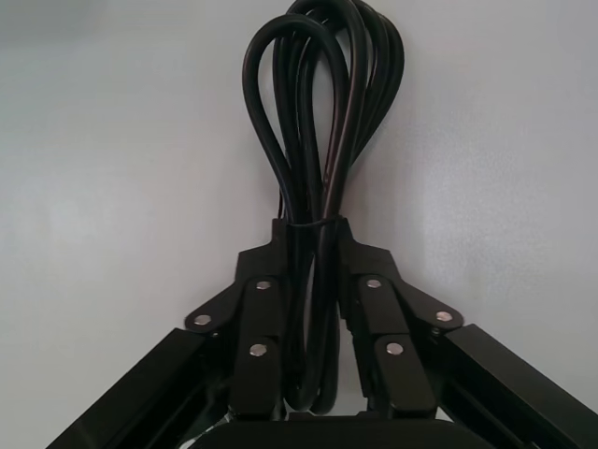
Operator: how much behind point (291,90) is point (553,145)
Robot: ~2.4 cm.
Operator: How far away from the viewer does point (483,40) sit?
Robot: ~18.0 cm.
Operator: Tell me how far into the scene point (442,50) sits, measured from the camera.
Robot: ~18.1 cm.
